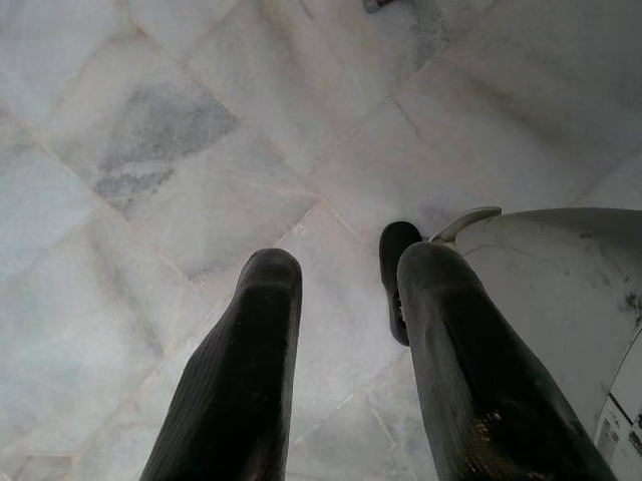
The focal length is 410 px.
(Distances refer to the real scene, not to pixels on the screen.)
**Straight-line distance, the spot at x=150, y=87 to the spot at x=283, y=84?**
~21.0cm.

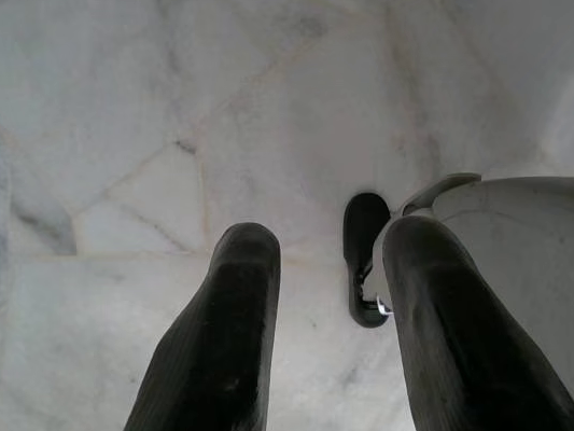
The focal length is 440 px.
**Straight-line distance, the spot at x=313, y=359 to the spot at x=477, y=38?**
~52.7cm.

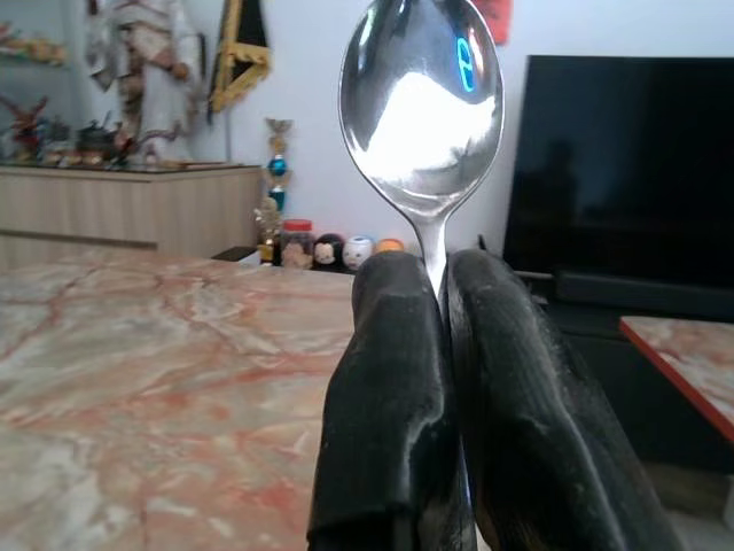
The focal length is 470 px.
**Straight-line distance, the spot at x=349, y=133 to the spot at x=358, y=131?**
~0.2cm.

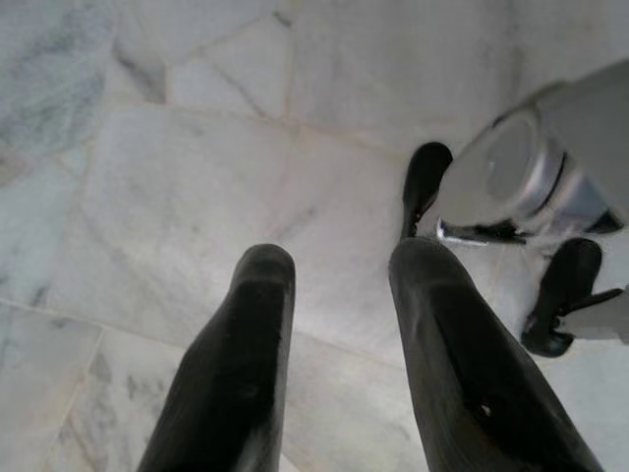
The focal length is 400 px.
**Straight-line distance, the spot at x=419, y=65 to the spot at x=28, y=231?**
~70.2cm.

